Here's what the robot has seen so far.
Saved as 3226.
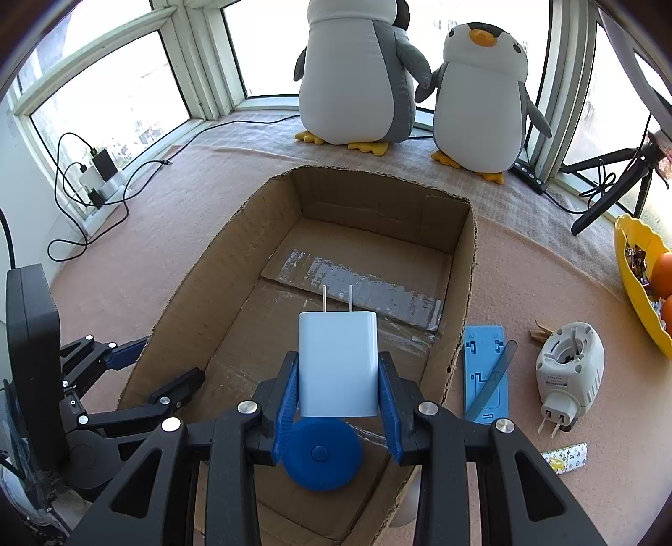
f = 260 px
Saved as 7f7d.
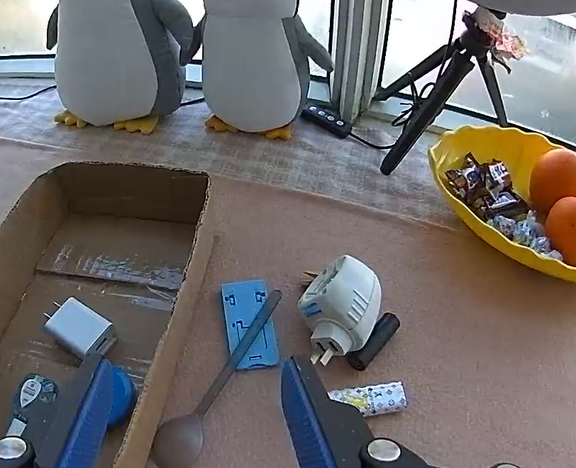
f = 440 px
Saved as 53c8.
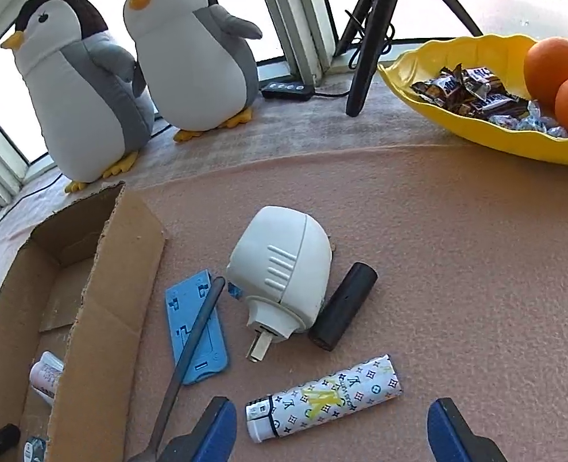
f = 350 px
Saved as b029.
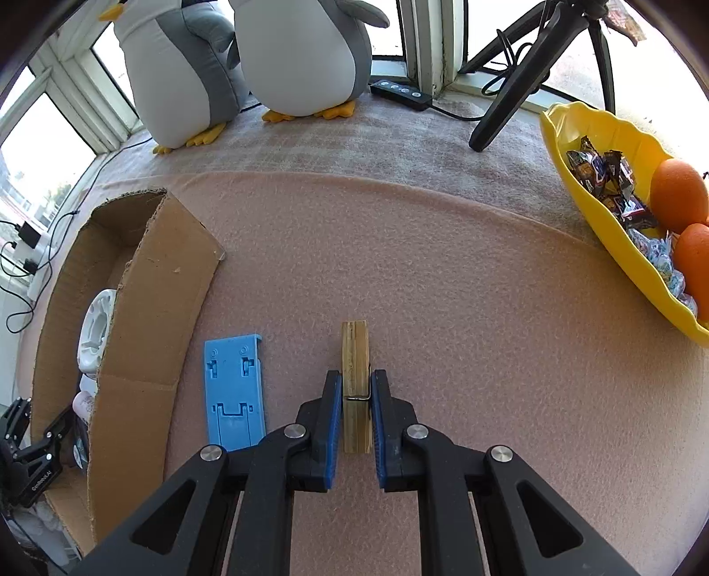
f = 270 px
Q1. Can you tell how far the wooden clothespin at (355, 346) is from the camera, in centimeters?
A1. 13 centimeters

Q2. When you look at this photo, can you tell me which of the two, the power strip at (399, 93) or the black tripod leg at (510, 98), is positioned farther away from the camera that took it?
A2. the power strip

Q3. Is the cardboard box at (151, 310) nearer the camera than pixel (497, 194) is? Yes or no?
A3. yes

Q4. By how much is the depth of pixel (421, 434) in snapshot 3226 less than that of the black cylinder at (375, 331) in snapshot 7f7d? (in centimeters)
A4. 27 centimeters

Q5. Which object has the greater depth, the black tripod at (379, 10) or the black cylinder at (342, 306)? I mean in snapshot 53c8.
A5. the black tripod

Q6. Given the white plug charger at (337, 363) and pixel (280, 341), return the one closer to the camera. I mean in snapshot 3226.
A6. the white plug charger at (337, 363)

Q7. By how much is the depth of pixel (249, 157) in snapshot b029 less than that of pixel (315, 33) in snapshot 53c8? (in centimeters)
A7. 16 centimeters

